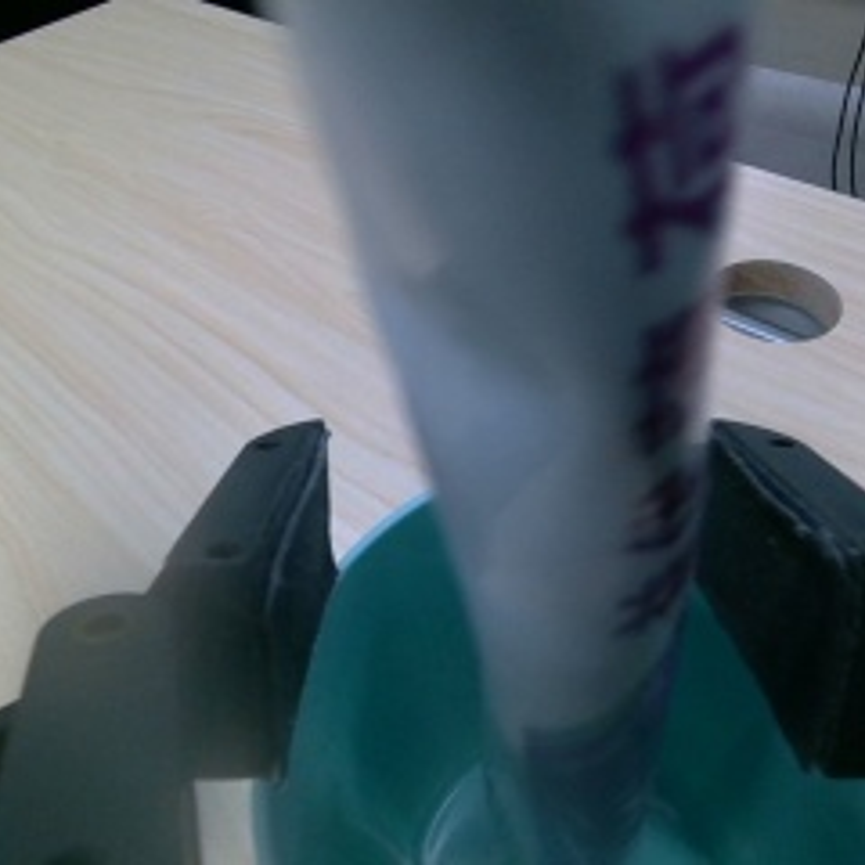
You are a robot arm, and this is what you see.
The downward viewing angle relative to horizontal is 47 deg.
